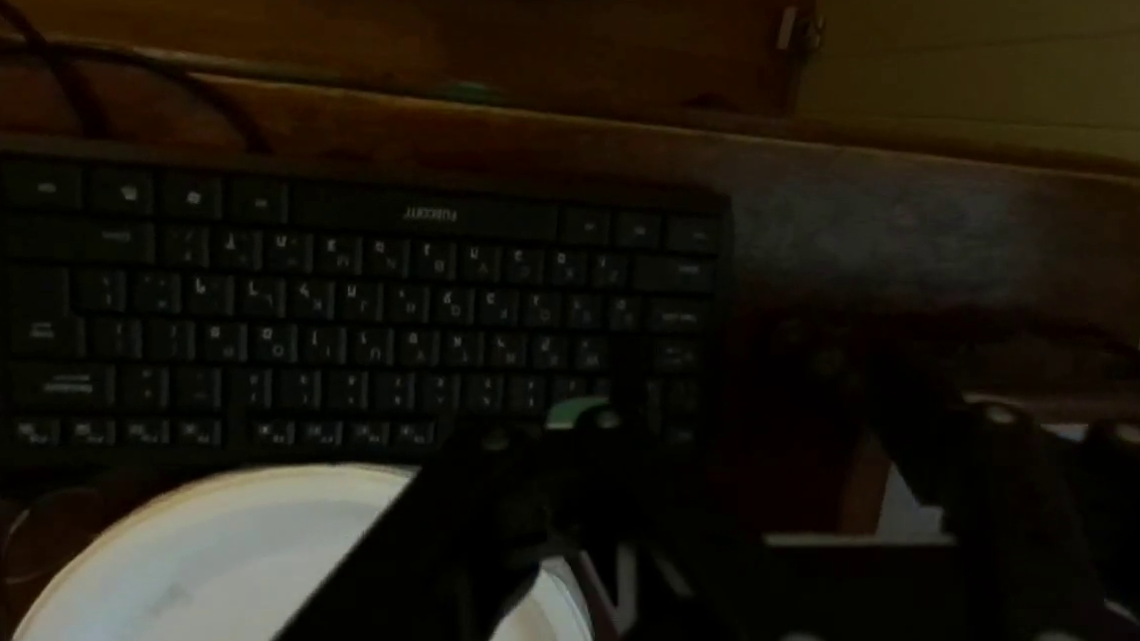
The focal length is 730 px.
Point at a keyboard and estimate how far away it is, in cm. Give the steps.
Location: (266, 309)
Endpoints: (361, 166), (361, 459)
Size in the image = 459 - 166 = 293 px
Physical size ~ 12.8 cm
Depth = focal length * physical size / size in the image = 730 * 12.8 / 293 = 31.9 cm
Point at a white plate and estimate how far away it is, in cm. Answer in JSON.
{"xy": [200, 572], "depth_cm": 31.0}
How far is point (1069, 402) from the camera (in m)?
0.299
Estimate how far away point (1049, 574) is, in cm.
8.0
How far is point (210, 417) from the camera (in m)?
0.304
